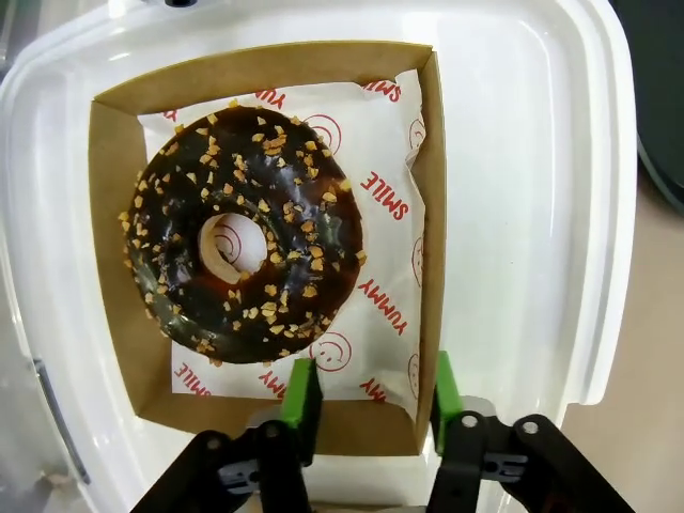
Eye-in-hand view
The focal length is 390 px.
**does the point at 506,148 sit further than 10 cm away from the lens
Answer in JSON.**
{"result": true}

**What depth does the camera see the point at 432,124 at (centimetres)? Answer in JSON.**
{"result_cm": 11.8}

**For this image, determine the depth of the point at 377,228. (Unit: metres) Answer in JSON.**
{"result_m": 0.148}

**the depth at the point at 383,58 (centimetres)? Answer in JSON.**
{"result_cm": 11.5}

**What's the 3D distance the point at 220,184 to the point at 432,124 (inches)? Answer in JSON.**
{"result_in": 2.8}

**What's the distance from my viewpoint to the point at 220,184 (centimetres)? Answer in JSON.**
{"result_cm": 12.1}

